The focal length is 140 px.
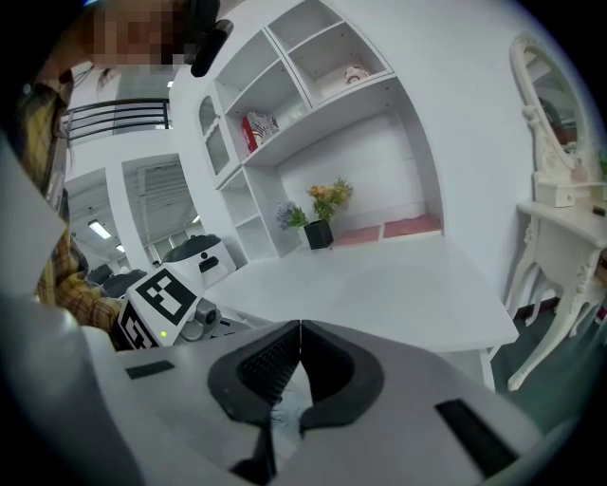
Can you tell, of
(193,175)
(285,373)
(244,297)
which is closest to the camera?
(285,373)

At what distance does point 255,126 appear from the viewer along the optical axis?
55.6cm

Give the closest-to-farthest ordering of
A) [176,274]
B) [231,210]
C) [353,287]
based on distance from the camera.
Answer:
1. [176,274]
2. [353,287]
3. [231,210]

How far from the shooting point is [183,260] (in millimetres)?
828

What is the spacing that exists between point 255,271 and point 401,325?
616 millimetres

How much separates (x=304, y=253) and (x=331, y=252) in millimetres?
143

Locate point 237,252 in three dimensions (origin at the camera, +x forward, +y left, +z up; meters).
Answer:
(1.331, 0.648, -0.057)

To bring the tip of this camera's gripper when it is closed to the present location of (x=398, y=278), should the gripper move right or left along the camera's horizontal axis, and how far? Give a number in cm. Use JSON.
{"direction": "right", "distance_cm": 21.1}

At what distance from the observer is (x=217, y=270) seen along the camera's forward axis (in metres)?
1.023

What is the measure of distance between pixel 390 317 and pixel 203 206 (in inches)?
72.03

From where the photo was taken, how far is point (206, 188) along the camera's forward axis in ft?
4.030

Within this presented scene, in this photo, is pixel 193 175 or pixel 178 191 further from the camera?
pixel 178 191

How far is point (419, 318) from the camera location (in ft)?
0.557

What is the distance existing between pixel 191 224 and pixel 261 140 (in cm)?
575.8

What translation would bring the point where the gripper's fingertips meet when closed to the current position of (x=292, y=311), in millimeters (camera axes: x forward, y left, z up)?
(197, 18, -94)

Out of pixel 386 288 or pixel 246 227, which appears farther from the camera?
pixel 246 227

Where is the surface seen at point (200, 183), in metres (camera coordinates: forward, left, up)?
(1.261, 1.096, 0.665)

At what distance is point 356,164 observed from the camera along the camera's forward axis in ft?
1.892

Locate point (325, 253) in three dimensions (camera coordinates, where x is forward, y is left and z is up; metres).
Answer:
(0.563, -0.087, -0.031)

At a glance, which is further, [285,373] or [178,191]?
[178,191]

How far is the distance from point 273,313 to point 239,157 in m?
0.680

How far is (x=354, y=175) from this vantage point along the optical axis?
601 millimetres

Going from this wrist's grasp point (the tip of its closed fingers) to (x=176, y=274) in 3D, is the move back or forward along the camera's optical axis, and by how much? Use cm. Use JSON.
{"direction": "forward", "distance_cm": 2.8}

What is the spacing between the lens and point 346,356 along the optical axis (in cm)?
6.6

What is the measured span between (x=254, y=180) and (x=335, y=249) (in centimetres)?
49.7

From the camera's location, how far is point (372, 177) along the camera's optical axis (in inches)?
22.29

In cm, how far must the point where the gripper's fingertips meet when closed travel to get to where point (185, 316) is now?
11.5
